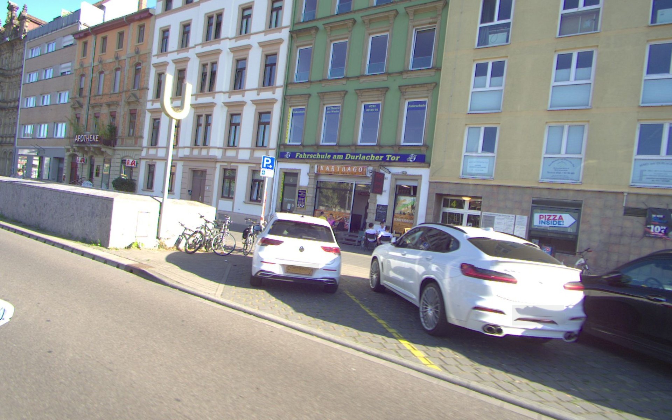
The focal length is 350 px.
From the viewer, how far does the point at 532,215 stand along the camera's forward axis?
44.8ft

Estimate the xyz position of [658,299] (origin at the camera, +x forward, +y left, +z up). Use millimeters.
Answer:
(4587, -4256, -1021)

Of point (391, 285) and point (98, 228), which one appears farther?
point (98, 228)

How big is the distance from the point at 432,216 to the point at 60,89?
4050 centimetres

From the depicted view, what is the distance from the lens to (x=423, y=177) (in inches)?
628

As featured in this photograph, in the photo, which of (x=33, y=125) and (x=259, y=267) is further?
(x=33, y=125)

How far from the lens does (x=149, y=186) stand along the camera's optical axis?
2764cm

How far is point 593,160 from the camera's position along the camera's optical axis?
496 inches

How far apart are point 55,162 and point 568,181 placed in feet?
147

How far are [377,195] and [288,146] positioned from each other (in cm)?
629

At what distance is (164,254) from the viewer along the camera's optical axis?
8.89 meters

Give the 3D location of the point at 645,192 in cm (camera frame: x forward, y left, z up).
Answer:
(1183, -1055, 88)

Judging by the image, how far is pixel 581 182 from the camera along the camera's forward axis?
42.2 ft

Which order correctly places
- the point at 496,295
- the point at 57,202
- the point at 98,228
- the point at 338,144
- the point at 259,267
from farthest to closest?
the point at 338,144
the point at 57,202
the point at 98,228
the point at 259,267
the point at 496,295

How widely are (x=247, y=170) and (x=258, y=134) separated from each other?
2.33 m

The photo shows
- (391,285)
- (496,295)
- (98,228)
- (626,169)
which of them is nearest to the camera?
(496,295)

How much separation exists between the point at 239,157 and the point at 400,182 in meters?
10.9

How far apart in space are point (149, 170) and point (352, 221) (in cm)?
1829

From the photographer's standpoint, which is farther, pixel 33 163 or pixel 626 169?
pixel 33 163

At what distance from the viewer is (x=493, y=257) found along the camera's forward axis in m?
4.38

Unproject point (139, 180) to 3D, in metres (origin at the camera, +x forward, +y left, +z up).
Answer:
(27.64, 15.85, 3.02)

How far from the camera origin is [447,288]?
15.3ft

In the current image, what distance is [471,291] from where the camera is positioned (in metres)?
4.34
